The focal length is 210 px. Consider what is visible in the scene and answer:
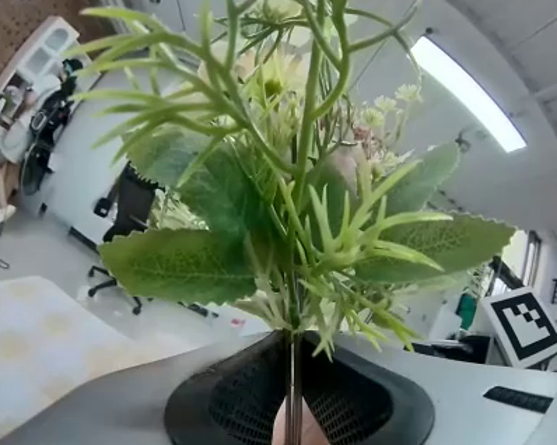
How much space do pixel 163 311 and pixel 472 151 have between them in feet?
11.656

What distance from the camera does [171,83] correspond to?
7.791ft

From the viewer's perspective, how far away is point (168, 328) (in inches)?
59.90

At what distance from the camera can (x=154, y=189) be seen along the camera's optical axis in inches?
75.98

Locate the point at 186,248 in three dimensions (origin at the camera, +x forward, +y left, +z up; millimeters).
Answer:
(104, 47, -13)

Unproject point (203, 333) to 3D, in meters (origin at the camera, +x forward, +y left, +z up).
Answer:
(1.742, 0.691, -1.013)

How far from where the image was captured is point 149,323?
55.82 inches

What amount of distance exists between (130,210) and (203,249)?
1929 millimetres

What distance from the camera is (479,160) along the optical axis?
1765 millimetres

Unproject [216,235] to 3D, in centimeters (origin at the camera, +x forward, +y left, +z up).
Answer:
(10.5, 3.2, -0.7)

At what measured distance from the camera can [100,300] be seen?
50.54 inches

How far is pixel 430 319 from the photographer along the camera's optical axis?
2116 mm

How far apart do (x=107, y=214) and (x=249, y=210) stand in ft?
9.422

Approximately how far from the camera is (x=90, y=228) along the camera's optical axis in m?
2.006

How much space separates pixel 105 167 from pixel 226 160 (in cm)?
301.9

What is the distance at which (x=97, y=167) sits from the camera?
212.3 cm
